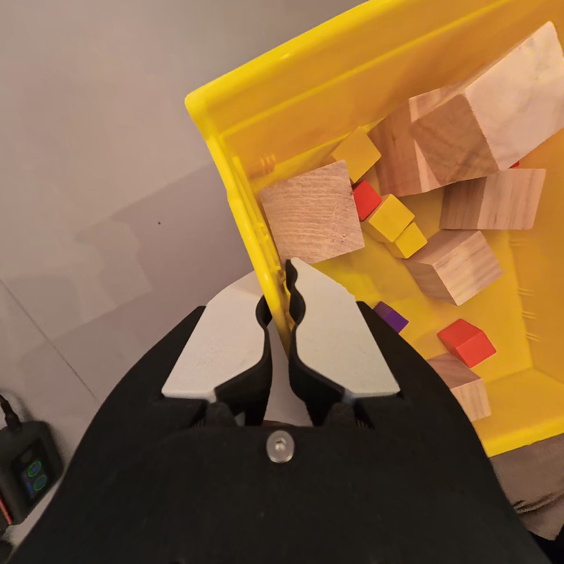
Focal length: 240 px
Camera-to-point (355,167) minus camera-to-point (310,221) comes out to 24 mm.
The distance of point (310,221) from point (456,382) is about 185 mm.
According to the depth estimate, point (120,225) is 198 mm from the camera.
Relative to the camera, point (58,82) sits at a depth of 173 mm.
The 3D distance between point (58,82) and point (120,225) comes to 105 mm.
